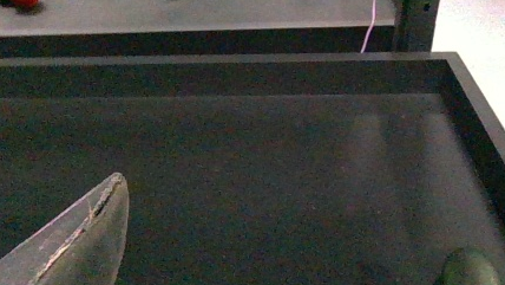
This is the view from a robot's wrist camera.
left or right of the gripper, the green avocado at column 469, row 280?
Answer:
To center on the green avocado at column 469, row 280, the arm must translate right.
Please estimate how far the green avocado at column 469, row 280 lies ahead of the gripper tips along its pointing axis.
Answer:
Along where the gripper points, the separation between its tips and the green avocado at column 469, row 280 is 23.3 cm.
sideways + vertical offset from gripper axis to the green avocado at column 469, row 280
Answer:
The sideways and vertical offset from the gripper's axis to the green avocado at column 469, row 280 is 17.8 cm to the right and 33.0 cm down.
